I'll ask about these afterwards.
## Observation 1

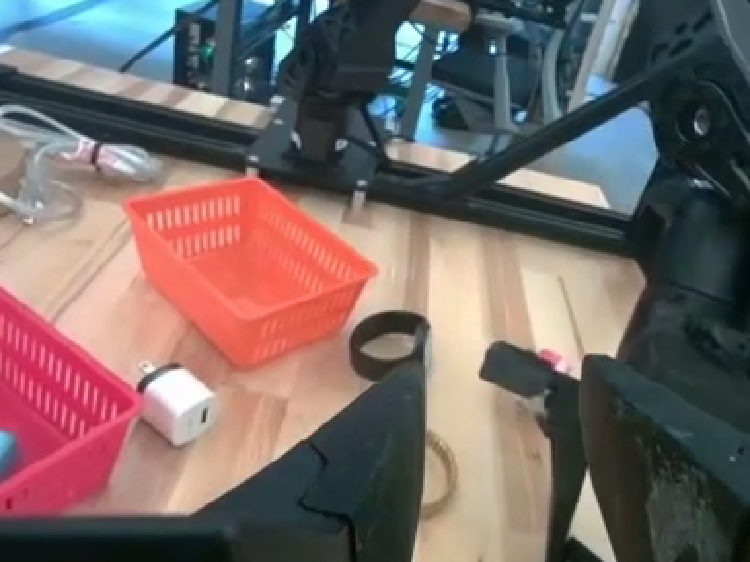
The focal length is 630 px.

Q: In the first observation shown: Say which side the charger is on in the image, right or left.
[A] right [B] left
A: [B]
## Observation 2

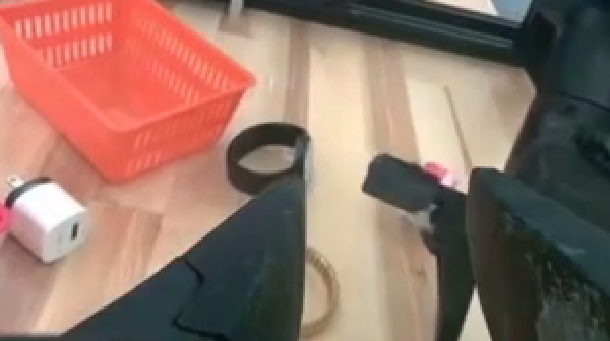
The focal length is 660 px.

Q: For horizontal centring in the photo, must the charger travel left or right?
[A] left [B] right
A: [B]
